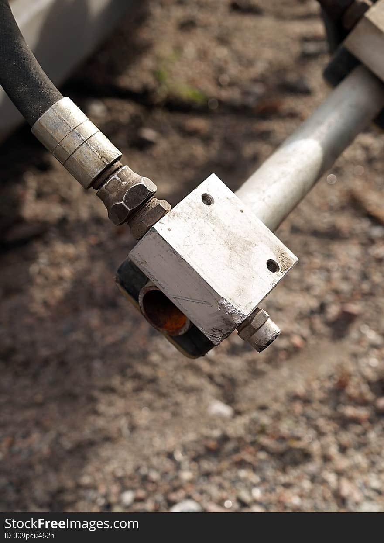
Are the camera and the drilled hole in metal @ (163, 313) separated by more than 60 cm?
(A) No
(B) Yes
A
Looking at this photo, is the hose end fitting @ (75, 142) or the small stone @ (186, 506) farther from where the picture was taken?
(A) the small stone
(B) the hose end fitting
A
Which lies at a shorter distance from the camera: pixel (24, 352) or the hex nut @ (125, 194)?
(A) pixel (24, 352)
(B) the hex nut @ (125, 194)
B
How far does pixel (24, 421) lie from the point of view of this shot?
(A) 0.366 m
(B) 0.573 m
B
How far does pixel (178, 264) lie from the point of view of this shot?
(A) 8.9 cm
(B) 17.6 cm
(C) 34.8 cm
C
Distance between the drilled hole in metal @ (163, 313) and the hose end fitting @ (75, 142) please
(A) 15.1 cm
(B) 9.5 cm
B
